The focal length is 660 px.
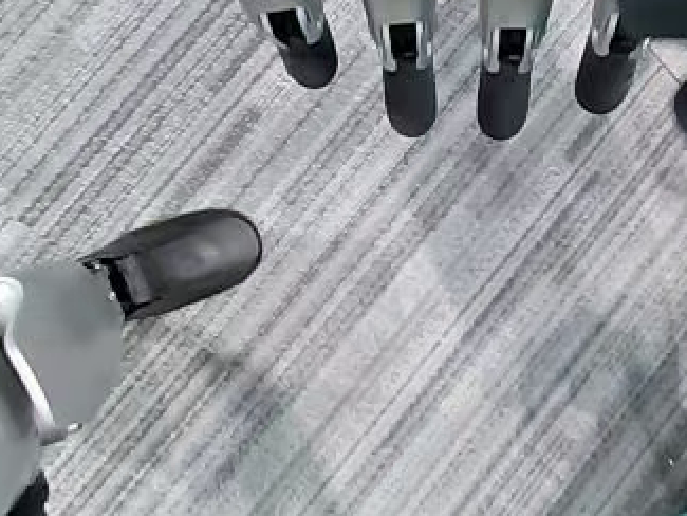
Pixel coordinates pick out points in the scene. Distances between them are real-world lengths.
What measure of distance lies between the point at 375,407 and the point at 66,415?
319 mm

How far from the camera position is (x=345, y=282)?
1.812 ft

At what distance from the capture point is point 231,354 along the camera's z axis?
21.94 inches

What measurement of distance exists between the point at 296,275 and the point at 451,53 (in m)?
0.22

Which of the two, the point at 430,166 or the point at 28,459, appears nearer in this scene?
the point at 28,459

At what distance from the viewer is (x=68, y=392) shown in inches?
11.37

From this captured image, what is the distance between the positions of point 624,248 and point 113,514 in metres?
0.48

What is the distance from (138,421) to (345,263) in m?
0.20

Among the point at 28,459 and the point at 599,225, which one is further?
the point at 599,225

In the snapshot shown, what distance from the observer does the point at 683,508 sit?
0.61 meters

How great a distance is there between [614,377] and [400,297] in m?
0.21

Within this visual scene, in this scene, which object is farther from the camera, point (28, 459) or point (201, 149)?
point (201, 149)

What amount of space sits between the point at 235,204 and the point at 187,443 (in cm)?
19.7

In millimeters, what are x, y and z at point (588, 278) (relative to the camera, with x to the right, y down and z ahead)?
(217, 18, 559)

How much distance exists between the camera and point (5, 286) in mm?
289

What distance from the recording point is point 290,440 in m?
0.57

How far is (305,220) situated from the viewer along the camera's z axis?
54.6 centimetres

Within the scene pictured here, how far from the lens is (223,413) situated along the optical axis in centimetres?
56.2

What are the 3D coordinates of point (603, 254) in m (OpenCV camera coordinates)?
(0.230, -0.003, 0.557)

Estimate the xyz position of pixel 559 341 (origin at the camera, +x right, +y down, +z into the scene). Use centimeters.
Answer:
(19.1, 7.5, 56.5)

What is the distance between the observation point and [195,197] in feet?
1.78
